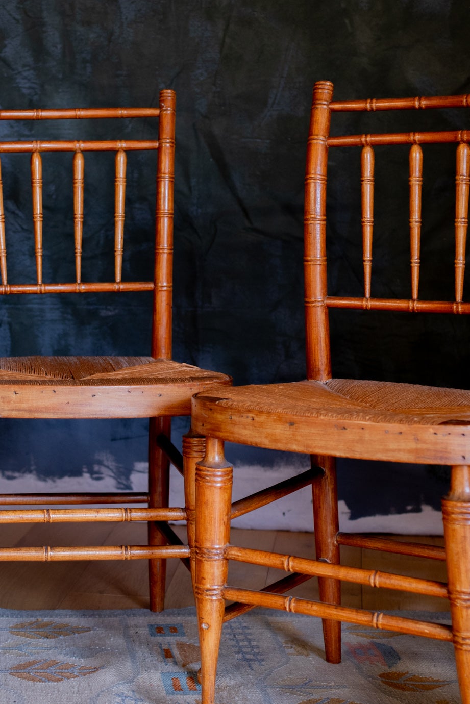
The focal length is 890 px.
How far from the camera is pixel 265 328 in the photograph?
2.36m

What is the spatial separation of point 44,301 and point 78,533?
620 mm

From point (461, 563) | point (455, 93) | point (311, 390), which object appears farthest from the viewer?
point (455, 93)

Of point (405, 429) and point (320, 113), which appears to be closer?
point (405, 429)

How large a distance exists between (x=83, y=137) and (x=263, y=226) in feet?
1.76

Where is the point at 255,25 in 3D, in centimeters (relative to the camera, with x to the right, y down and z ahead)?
(5, -85, 228)

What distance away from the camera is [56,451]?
2449 mm

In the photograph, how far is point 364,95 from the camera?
7.42 ft

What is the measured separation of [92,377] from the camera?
1500 mm

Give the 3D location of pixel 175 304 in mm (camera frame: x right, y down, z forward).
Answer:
(-158, -128, 2379)

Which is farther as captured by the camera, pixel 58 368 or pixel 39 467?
pixel 39 467

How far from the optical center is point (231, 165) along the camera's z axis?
2.32 m

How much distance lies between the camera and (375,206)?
2294 mm

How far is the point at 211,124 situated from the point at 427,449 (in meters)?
1.42

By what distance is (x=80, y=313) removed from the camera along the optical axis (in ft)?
7.88

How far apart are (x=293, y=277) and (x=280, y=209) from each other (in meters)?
0.18

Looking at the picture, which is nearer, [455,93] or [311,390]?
[311,390]

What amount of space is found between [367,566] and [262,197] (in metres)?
0.96

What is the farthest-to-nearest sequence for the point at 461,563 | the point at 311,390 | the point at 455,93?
the point at 455,93 > the point at 311,390 > the point at 461,563

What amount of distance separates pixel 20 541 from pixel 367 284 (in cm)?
119

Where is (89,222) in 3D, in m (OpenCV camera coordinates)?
(-0.39, -0.34, 2.35)

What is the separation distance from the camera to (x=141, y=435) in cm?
241

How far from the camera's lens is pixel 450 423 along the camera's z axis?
1.13 m
